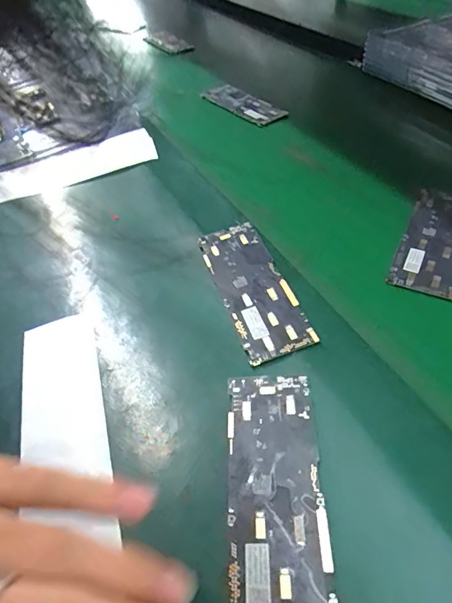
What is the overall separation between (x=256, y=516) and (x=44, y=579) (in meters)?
0.097

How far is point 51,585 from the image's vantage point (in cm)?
12.3

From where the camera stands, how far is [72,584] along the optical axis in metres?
0.125

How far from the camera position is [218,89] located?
51.5 cm

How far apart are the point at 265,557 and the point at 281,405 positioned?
0.073 meters

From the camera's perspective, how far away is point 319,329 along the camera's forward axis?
25.6 centimetres

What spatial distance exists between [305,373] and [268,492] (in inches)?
2.70

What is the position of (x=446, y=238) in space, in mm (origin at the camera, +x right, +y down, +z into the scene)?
(169, -48, 317)

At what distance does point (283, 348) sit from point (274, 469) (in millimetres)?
72

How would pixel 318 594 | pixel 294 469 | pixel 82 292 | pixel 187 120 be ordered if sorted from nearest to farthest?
1. pixel 318 594
2. pixel 294 469
3. pixel 82 292
4. pixel 187 120

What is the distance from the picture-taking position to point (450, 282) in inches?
11.21

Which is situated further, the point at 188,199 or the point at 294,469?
the point at 188,199

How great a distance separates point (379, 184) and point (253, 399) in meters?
0.249

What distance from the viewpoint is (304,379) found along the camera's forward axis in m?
0.233

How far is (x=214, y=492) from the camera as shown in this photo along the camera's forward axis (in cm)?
20.1

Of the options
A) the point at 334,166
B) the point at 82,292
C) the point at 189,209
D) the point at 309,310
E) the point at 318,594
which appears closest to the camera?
the point at 318,594

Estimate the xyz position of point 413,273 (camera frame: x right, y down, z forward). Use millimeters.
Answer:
(133, -20, 294)

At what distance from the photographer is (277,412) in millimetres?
224

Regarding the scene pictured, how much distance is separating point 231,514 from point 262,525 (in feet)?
0.050

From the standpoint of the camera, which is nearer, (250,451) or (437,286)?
(250,451)

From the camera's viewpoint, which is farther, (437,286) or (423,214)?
(423,214)

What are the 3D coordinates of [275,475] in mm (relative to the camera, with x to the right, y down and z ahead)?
(24, 85, 202)

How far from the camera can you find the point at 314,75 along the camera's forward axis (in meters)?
0.643
